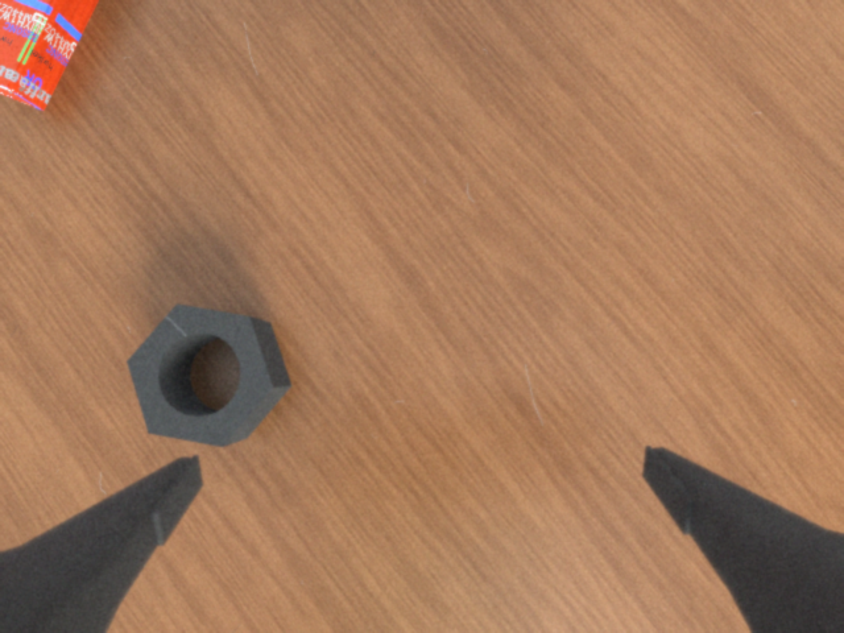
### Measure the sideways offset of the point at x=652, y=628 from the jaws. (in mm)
71 mm to the right

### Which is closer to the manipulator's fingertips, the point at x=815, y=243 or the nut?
the nut

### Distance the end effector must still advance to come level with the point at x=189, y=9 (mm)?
roughly 118 mm

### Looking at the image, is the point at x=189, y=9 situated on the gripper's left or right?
left

